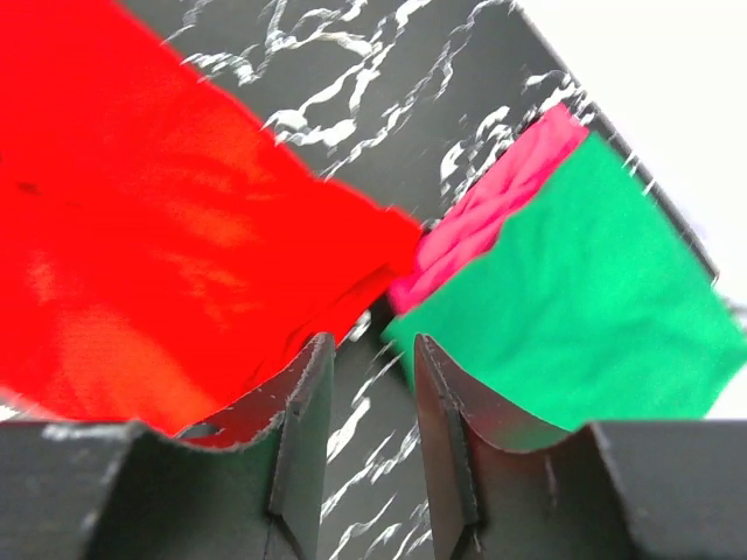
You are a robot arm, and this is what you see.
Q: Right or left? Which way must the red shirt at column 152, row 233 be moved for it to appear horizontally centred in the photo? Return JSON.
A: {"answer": "right"}
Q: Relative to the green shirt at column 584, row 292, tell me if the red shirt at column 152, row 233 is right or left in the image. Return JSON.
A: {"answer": "left"}
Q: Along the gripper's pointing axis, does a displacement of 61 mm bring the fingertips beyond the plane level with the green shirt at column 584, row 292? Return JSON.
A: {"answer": false}
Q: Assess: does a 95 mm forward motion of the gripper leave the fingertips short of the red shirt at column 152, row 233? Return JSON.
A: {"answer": true}
